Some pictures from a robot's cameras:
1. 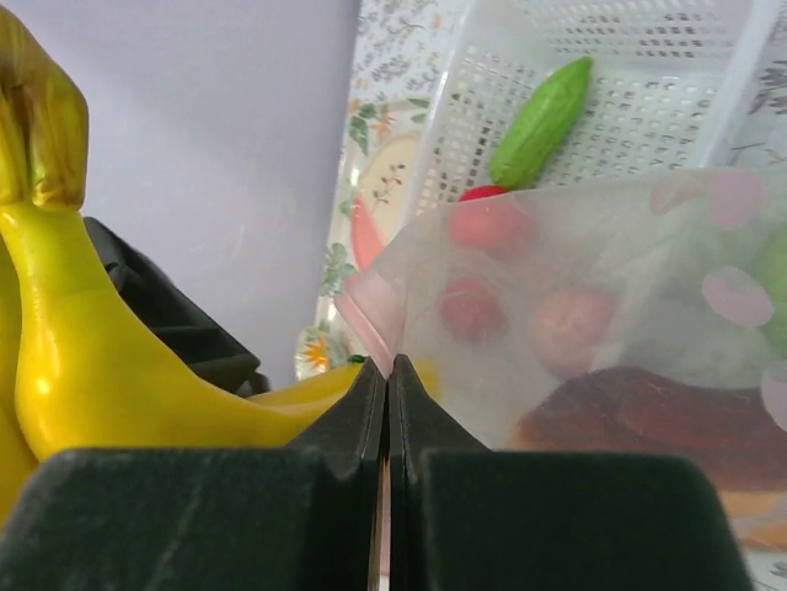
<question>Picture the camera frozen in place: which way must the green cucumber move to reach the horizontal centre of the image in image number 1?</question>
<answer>Left</answer>
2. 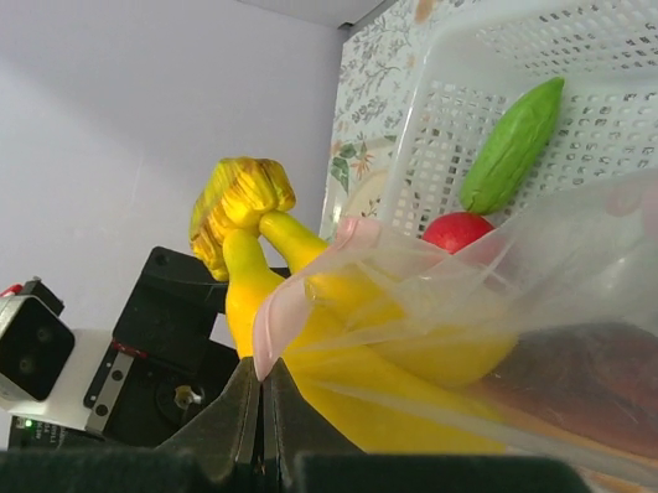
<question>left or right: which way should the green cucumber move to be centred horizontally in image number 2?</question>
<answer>Left</answer>
